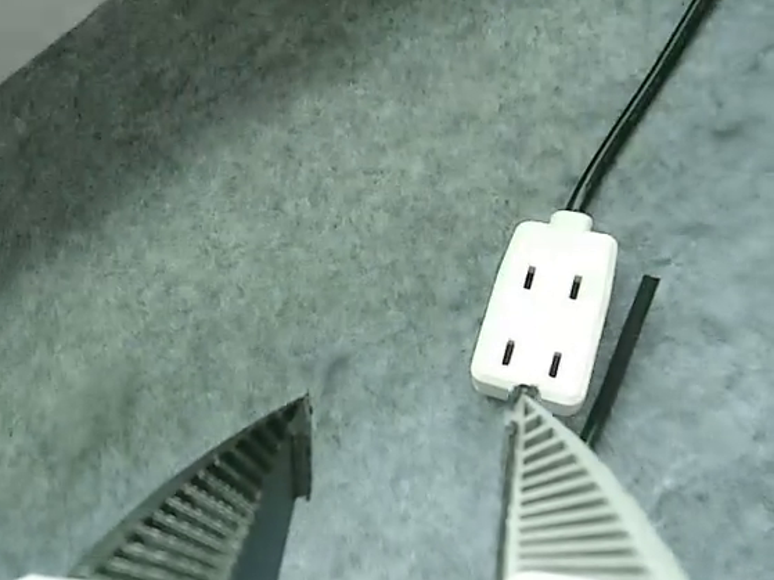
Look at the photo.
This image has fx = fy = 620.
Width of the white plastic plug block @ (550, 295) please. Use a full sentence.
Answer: To grasp the white plastic plug block @ (550, 295), the gripper must open about 0.029m.
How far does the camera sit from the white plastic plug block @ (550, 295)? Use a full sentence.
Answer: The distance from the camera to the white plastic plug block @ (550, 295) is 0.167m.
